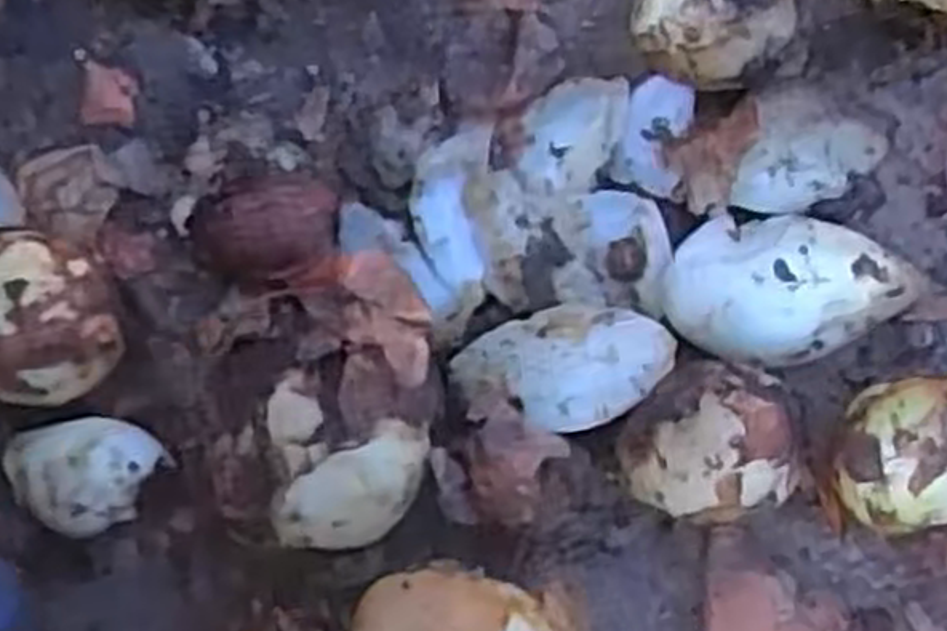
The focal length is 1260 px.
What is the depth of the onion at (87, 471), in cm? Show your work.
Endpoints: (1, 462), (173, 462)
Physical span ≈ 5.7 cm
Span in pixels = 173 - 1 = 172 px
Distance from the camera = focal length × physical span / span in pixels = 1260 × 5.7 / 172 = 41.8 cm
